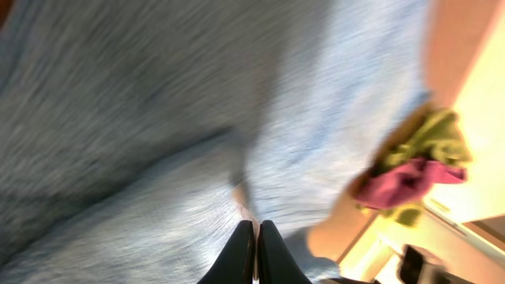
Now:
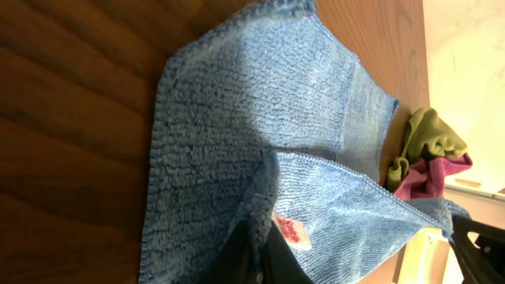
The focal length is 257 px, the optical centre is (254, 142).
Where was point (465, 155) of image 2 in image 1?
[463, 169]
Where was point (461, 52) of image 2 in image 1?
out of view
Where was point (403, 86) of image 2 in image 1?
[442, 73]
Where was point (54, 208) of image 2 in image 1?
out of view
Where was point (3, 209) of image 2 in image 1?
out of view
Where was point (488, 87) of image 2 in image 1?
out of view
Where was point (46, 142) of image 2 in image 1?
out of view
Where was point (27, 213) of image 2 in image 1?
out of view
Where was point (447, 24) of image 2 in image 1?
out of view
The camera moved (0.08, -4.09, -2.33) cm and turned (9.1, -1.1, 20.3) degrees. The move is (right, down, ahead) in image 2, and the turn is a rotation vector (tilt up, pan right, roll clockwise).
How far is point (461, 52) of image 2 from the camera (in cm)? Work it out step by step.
In image 1: out of view, so can't triangulate
Depth by eye ≈ 50.3 cm
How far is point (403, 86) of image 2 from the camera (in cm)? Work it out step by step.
In image 1: (442, 73)
Lens distortion: small
Without the rotation = (442, 73) rotated by (-9.1, 1.1, -20.3) degrees = (413, 55)
Parallax in y = 55 - 86 = -31 px
Pixels from centre = 55 - 142 = -87 px
Depth = (focal length · move down - pixels from centre · move ahead) / parallax = (257 · (-4.09) - (-87) · (-2.33)) / (-31) = (-1051.13 - 202.71) / (-31) = -1253.84 / (-31) = 40.4 cm
